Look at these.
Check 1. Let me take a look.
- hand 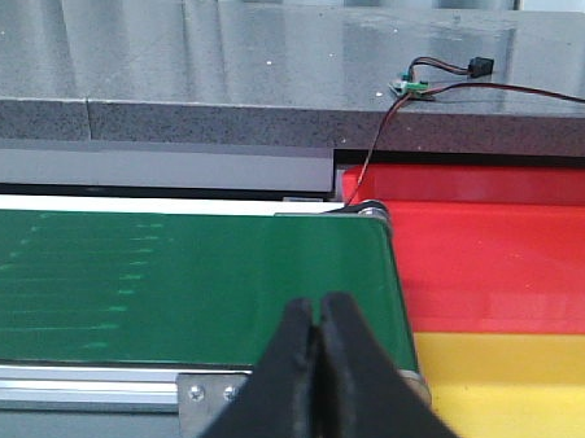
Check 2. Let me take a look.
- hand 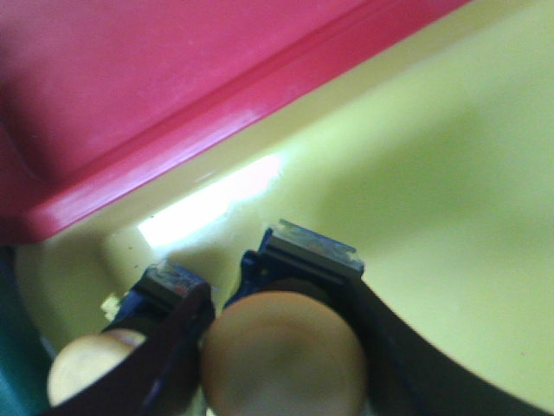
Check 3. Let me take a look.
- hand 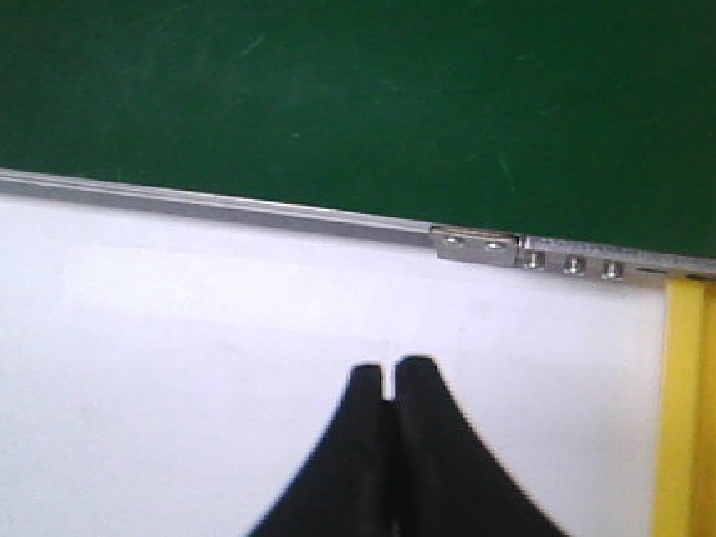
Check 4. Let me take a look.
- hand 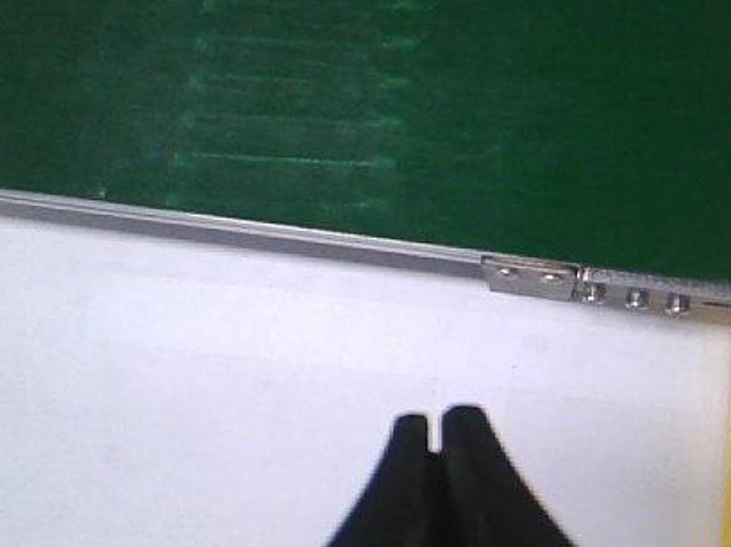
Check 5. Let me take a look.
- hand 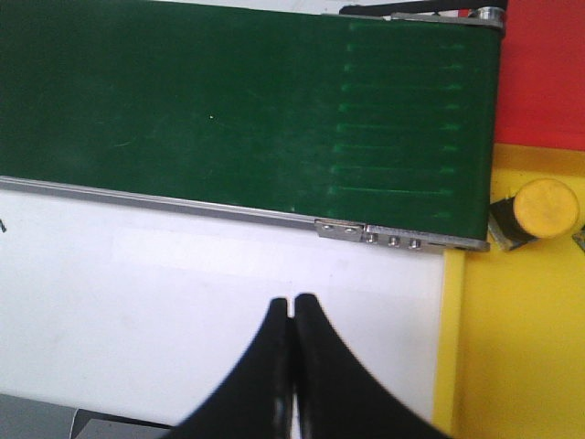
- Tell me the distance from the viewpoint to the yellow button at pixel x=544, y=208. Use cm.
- about 28.0cm
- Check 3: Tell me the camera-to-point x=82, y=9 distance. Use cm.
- about 32.8cm
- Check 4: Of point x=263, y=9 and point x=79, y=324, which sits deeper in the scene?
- point x=79, y=324
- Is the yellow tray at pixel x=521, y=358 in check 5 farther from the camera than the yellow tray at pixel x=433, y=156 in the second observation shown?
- yes
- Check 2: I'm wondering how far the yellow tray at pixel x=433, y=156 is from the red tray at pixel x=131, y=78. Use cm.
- about 14.4cm
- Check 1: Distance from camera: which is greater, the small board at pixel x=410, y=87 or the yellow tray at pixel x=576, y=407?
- the small board
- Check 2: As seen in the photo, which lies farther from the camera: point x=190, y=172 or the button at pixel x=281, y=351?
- point x=190, y=172
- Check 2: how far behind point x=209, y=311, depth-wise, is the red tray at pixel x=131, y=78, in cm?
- about 10.1cm
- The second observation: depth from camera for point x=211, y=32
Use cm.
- about 19.3cm
